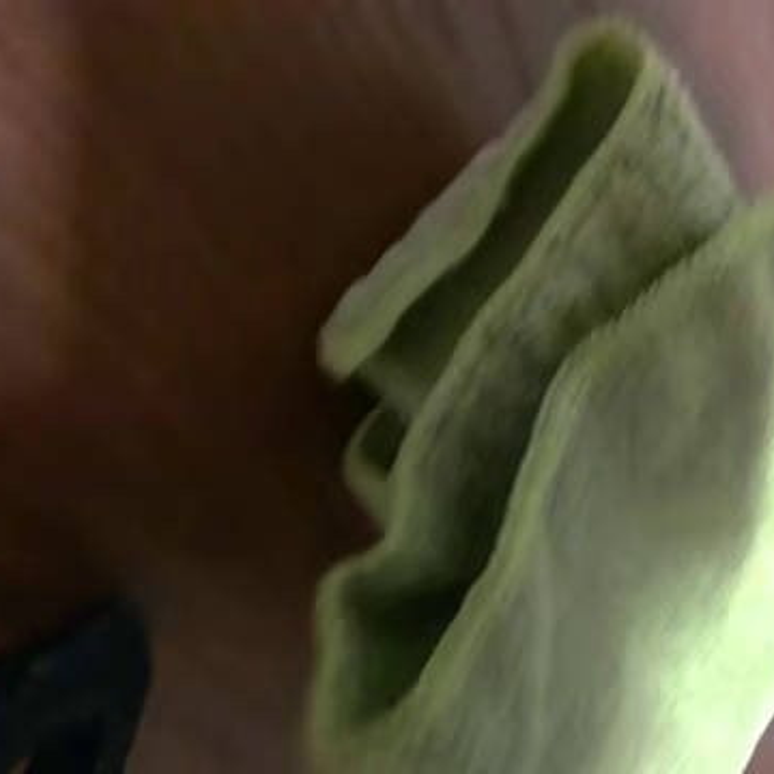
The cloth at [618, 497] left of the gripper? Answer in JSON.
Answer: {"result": false}
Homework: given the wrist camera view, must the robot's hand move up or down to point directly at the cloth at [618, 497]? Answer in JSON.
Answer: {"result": "up"}
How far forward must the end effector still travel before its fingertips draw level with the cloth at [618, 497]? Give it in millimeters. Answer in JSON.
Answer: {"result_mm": 10}
